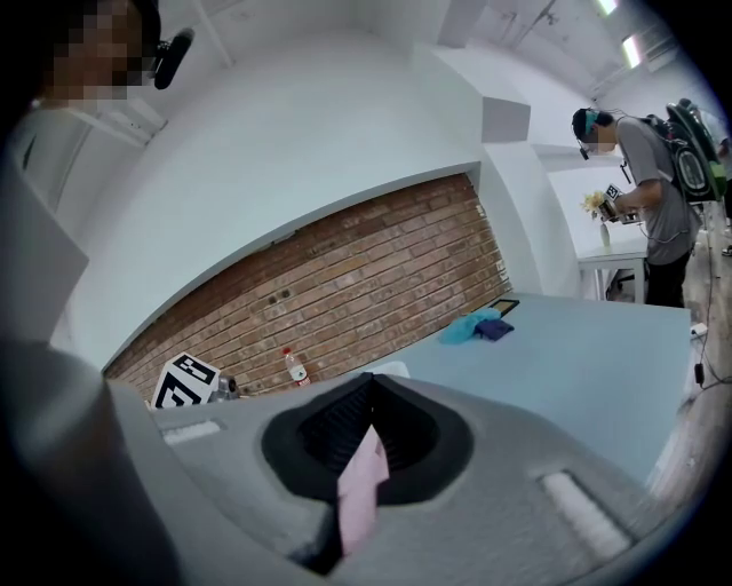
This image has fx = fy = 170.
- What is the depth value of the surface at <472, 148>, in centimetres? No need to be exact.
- About 62 cm.
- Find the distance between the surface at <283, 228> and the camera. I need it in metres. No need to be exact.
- Estimated at 0.61 m.
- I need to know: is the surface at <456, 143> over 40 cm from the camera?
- yes
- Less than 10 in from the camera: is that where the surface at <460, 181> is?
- no
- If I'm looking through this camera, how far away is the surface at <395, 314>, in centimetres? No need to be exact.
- Maybe 76 cm.
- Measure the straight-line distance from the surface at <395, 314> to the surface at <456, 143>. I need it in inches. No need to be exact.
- Estimated: 34 in.
